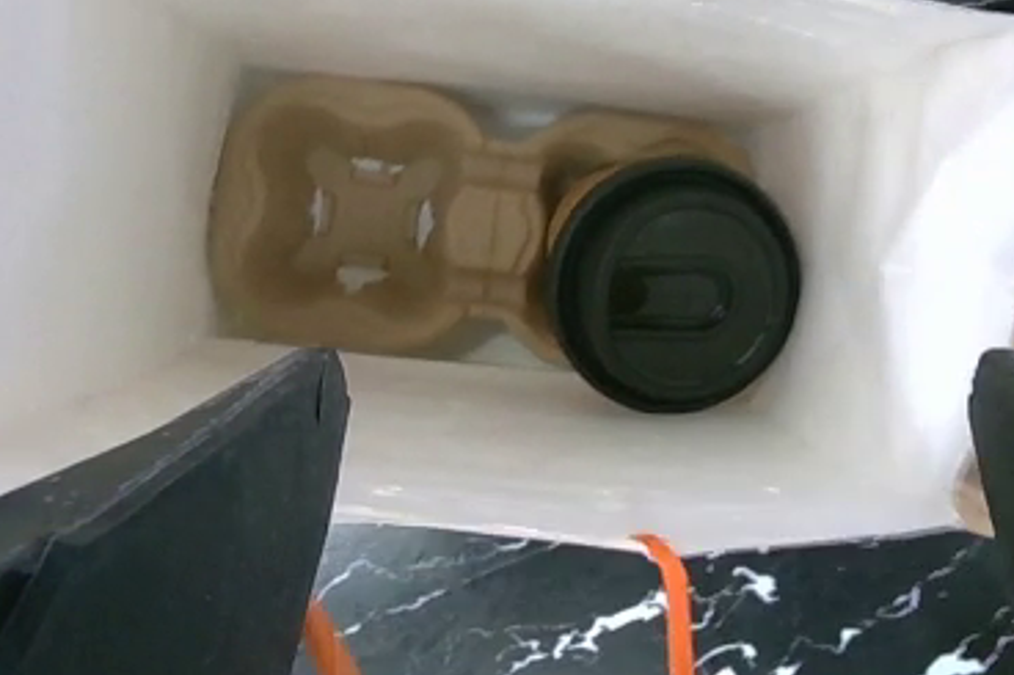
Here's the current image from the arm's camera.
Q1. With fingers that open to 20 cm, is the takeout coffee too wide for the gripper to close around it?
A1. nope

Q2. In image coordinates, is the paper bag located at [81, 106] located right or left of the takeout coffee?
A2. left

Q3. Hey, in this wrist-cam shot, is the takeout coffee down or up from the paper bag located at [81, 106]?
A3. down

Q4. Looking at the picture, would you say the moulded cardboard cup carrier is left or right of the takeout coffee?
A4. left

